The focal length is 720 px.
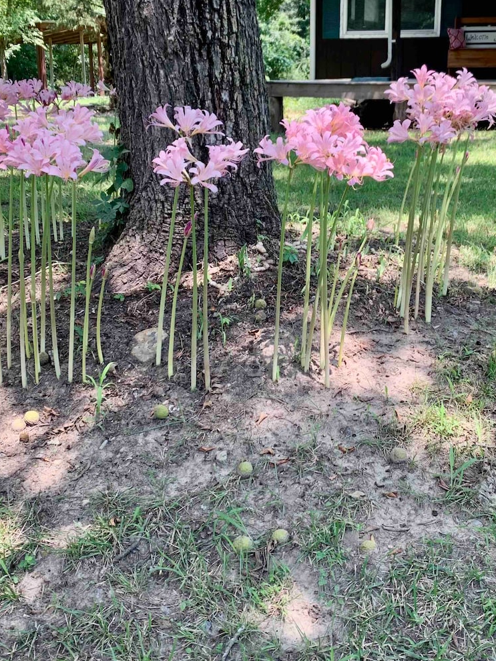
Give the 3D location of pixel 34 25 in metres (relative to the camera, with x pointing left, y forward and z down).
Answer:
(6.16, 20.75, -8.82)

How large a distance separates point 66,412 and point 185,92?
4.47ft

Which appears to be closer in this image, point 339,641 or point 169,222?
point 339,641

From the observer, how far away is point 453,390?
2.51 metres

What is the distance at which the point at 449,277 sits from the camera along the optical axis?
3.47 m

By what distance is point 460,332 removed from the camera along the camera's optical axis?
291cm

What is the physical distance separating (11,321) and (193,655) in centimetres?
171

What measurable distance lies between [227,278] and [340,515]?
1.28 metres

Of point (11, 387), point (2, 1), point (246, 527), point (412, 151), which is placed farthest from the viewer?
point (2, 1)

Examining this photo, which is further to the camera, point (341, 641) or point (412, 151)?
point (412, 151)

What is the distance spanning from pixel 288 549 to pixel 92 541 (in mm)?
524

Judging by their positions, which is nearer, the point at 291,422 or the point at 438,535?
the point at 438,535

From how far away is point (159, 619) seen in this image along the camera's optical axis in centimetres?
182

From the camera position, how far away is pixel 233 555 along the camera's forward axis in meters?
1.97

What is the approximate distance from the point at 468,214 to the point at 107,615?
3.86 metres

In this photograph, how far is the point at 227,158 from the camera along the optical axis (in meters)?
2.15

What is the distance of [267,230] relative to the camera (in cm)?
323

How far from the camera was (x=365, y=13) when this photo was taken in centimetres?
1281

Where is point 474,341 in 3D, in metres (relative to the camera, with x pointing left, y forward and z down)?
(-0.91, 2.85, 0.04)

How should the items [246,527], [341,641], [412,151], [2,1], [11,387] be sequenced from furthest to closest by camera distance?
[2,1]
[412,151]
[11,387]
[246,527]
[341,641]

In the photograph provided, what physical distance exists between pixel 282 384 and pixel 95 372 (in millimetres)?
682

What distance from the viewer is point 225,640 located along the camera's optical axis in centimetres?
175

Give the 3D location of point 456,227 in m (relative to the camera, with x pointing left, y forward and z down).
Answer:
(-1.34, 4.51, -0.66)
